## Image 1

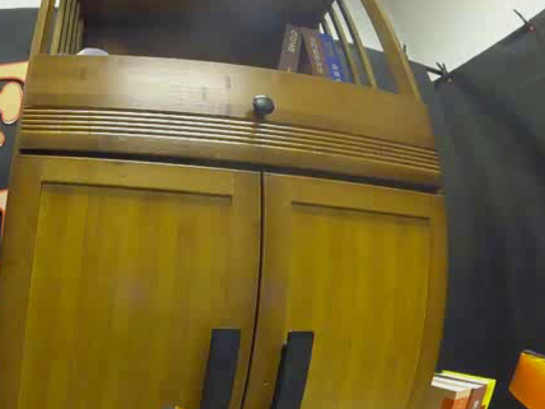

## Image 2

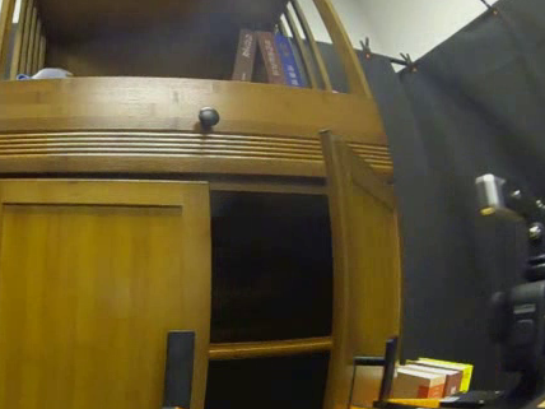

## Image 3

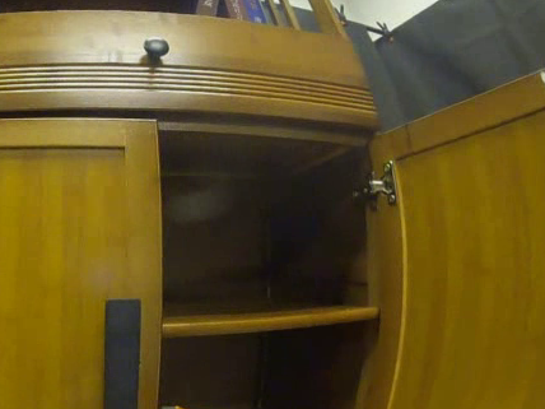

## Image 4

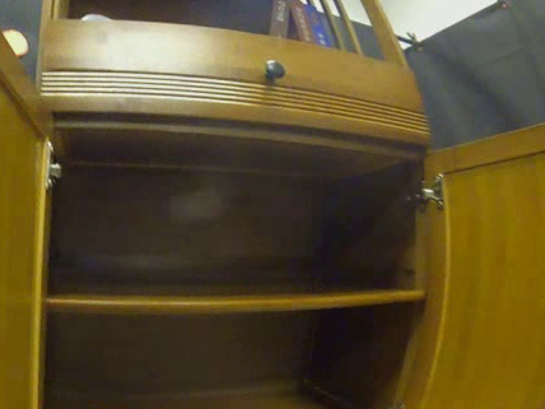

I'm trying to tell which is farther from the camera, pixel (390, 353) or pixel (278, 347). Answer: pixel (278, 347)
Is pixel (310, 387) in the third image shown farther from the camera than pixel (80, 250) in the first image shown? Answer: Yes
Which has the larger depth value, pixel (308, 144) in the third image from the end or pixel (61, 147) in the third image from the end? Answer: pixel (308, 144) in the third image from the end
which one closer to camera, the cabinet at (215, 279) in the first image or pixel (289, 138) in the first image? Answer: cabinet at (215, 279) in the first image
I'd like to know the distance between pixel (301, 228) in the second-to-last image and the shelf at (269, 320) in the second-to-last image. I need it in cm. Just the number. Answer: 29.7
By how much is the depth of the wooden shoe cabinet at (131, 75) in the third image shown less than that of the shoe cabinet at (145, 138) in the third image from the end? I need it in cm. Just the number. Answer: 8.9
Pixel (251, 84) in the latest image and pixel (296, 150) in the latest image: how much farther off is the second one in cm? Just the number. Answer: 9.2
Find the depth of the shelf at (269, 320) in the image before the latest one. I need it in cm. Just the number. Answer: 44.4
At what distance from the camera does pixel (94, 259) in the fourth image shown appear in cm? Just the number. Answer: 70.0
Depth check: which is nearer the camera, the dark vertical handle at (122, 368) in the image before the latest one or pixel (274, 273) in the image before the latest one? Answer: dark vertical handle at (122, 368) in the image before the latest one
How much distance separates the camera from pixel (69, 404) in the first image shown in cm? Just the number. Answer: 35.1
